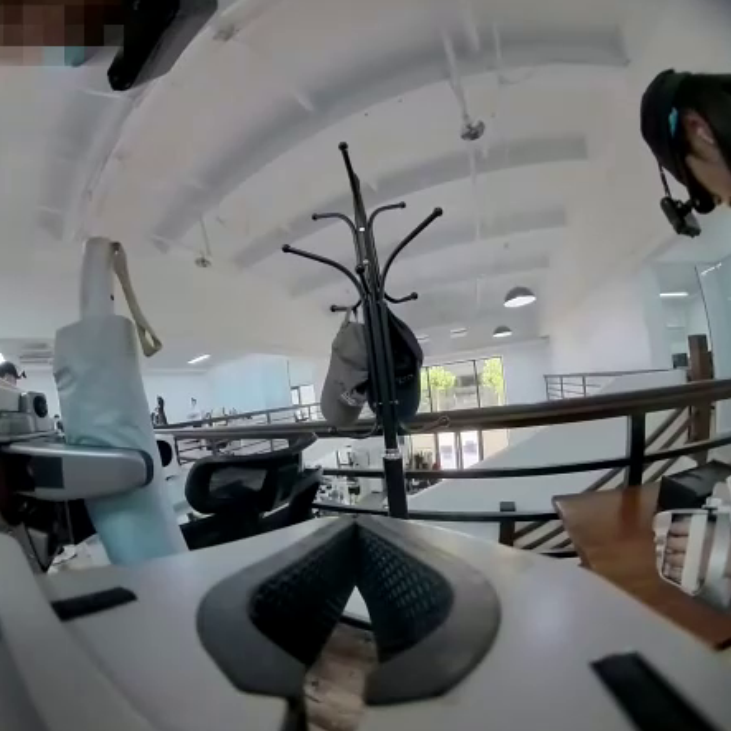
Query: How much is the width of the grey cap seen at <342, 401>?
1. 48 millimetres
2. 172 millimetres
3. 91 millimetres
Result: 3
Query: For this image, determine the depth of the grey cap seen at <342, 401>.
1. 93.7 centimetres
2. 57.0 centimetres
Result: 2
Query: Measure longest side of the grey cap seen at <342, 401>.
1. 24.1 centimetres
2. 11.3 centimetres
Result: 1
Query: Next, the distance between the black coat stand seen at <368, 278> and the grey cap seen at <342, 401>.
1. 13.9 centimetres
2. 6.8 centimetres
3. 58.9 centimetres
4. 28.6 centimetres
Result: 4
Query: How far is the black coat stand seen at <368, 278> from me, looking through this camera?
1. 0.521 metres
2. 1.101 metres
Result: 1
